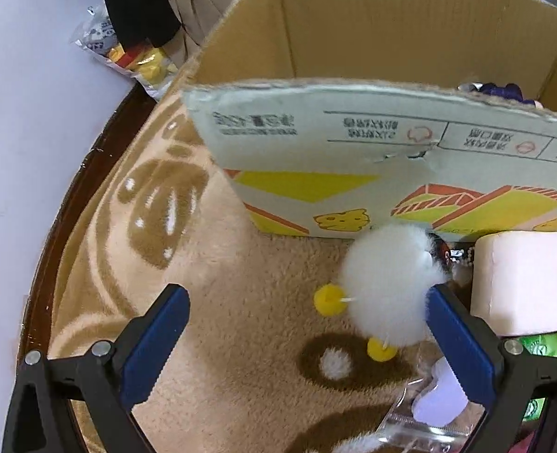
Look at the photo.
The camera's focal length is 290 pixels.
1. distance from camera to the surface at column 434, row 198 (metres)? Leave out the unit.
0.106
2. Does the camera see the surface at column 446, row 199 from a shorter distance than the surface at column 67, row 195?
Yep.
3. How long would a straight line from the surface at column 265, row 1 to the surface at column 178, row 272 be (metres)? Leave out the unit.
0.183
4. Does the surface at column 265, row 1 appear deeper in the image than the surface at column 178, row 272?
Nope.
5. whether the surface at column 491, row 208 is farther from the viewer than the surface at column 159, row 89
Nope.
